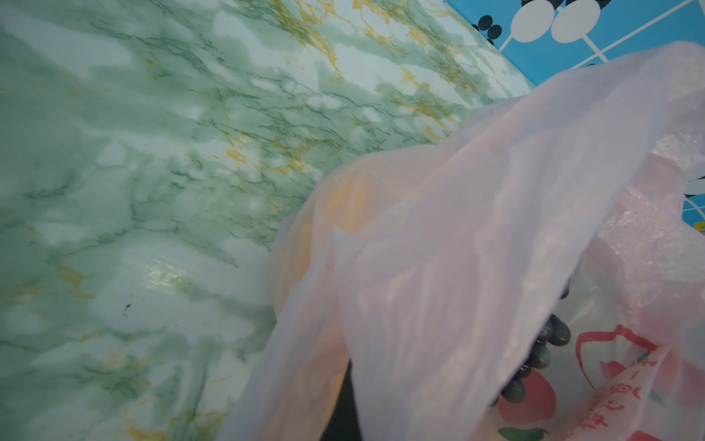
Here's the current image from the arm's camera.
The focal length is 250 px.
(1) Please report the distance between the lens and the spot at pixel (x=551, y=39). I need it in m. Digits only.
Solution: 0.38
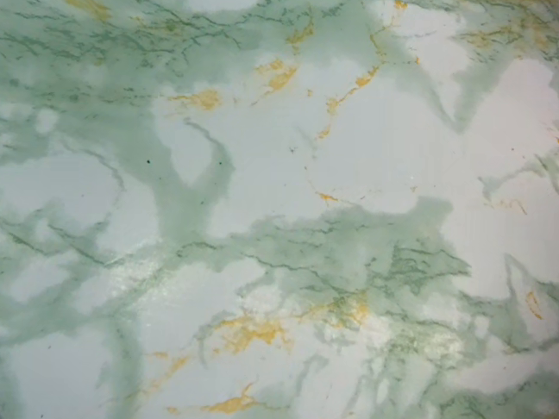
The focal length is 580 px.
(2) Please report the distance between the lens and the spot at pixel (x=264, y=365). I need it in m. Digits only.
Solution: 0.23
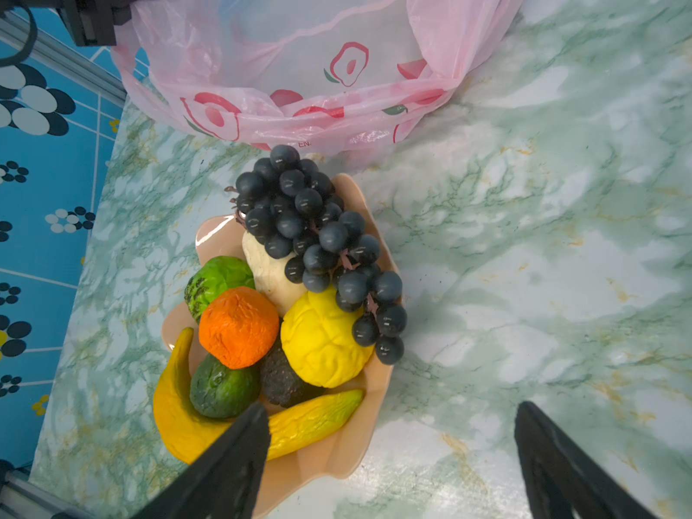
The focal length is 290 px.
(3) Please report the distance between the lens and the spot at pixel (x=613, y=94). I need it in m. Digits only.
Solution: 0.19
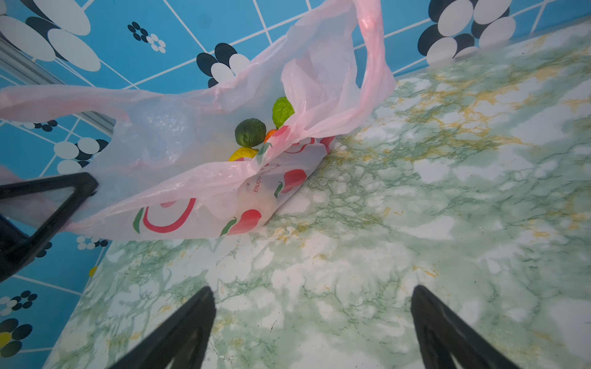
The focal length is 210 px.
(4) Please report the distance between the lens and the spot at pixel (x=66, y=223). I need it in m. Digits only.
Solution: 0.19
